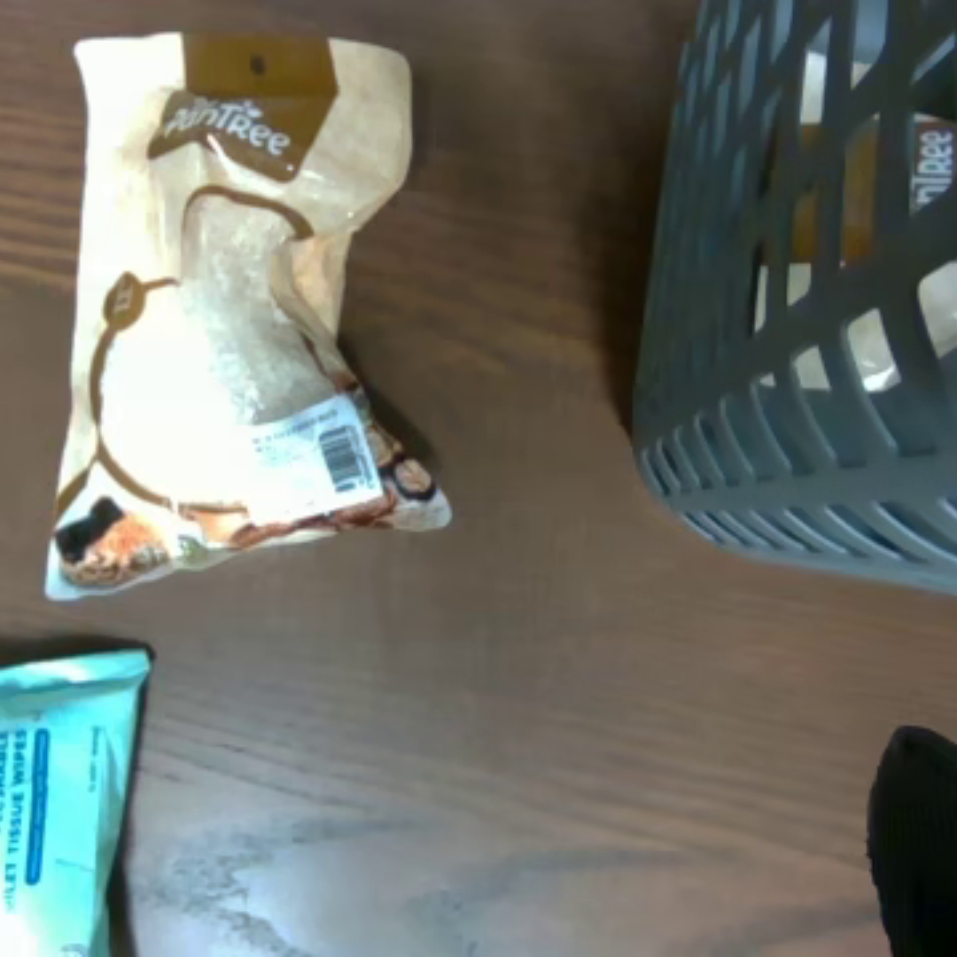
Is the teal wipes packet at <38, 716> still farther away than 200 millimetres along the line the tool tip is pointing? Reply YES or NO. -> NO
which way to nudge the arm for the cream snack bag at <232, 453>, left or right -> Left
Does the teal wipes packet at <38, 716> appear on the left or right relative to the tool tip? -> Left
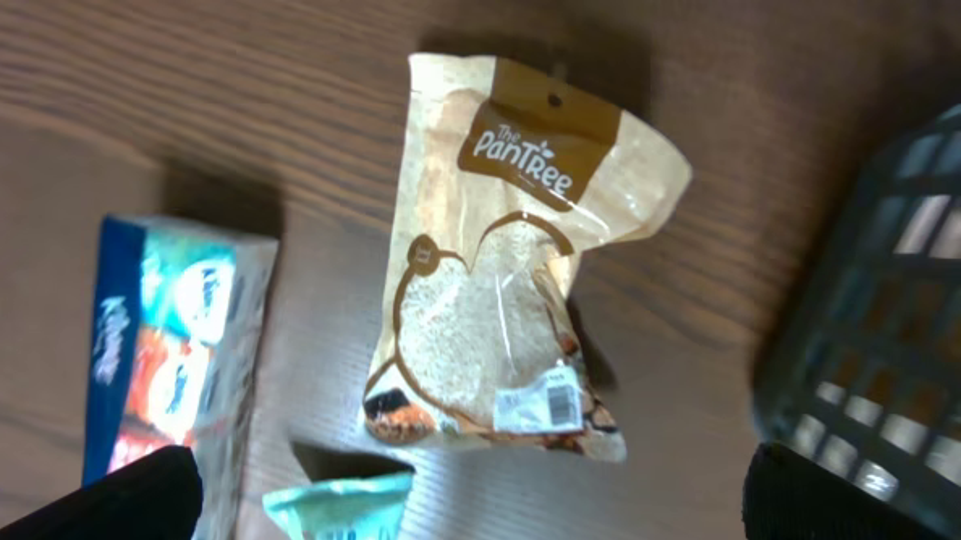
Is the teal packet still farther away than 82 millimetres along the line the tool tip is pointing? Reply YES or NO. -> YES
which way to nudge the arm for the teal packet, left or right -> Left
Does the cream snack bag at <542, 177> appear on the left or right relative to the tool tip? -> Right
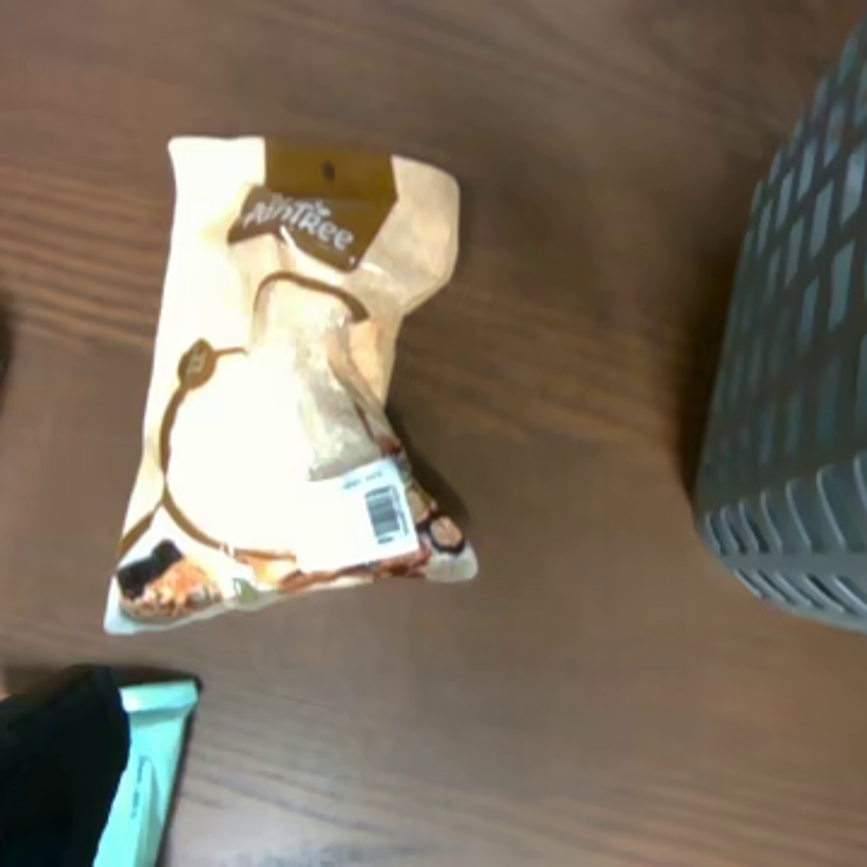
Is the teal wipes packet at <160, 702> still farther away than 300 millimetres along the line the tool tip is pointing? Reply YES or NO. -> NO
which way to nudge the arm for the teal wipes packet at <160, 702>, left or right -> Left
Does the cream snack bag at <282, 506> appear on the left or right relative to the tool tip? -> Left
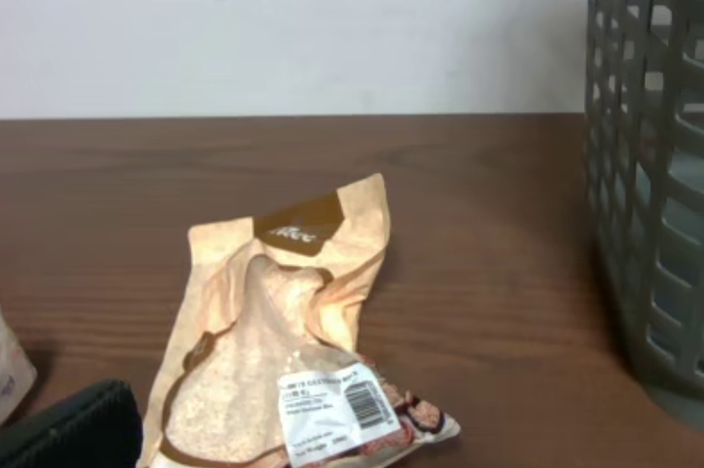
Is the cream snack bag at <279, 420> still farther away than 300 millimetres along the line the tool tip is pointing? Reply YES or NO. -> NO
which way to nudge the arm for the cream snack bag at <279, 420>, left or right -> Left
